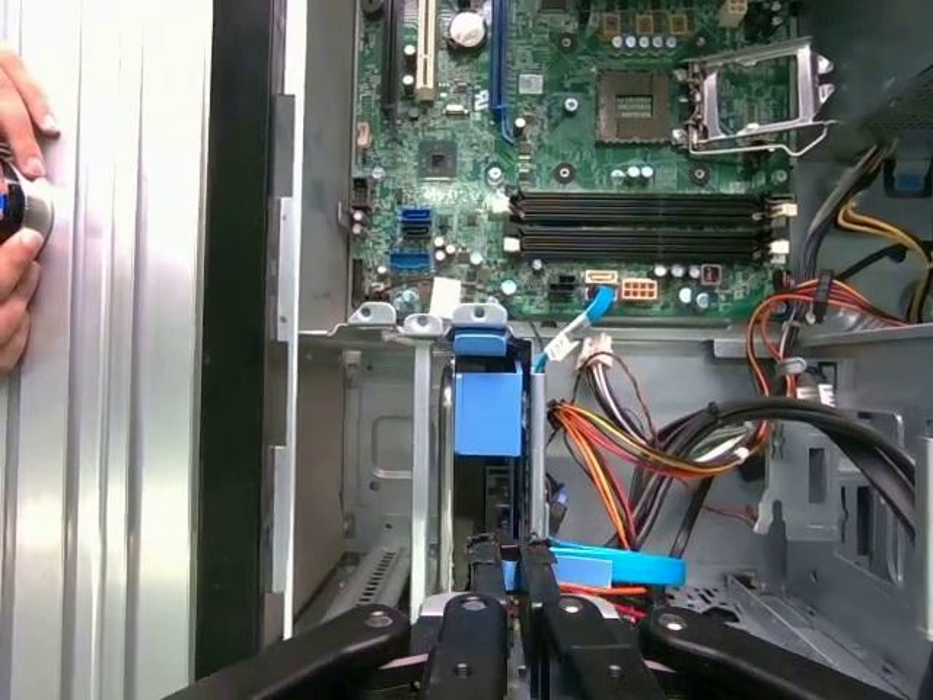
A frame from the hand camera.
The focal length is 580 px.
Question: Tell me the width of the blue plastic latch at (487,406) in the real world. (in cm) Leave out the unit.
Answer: 2.1

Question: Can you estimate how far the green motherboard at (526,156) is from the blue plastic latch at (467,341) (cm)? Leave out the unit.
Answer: 18.8

